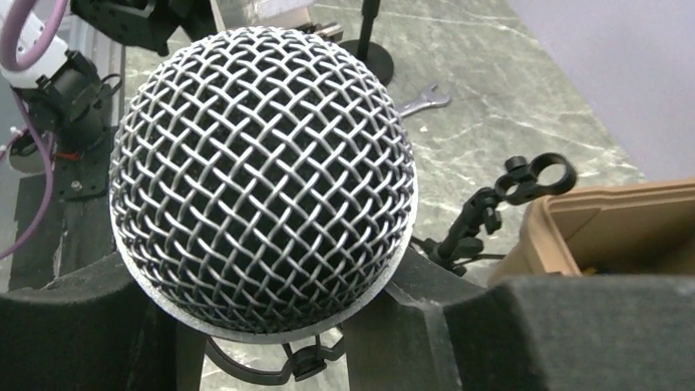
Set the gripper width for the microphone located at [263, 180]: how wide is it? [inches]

The real width of the microphone located at [263, 180] is roughly 2.1 in.

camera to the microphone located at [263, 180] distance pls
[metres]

The estimated depth of the microphone located at [263, 180] from the camera is 0.063 m.

